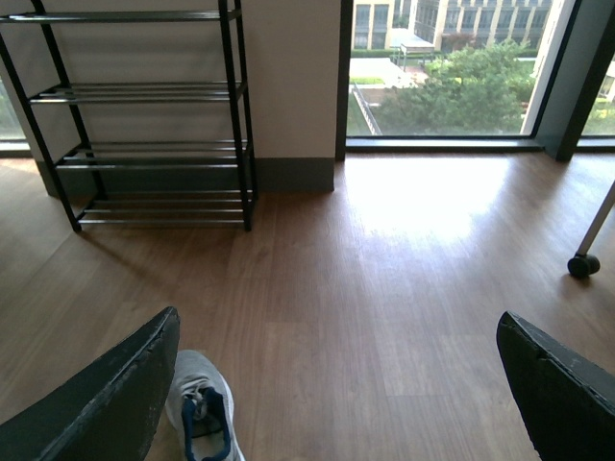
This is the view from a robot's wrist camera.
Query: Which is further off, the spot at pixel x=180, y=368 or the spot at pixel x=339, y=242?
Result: The spot at pixel x=339, y=242.
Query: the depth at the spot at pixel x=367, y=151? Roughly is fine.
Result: 1511 mm.
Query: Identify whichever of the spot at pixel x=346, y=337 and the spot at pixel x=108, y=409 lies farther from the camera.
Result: The spot at pixel x=346, y=337.
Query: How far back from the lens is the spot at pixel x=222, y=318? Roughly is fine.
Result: 759 mm.
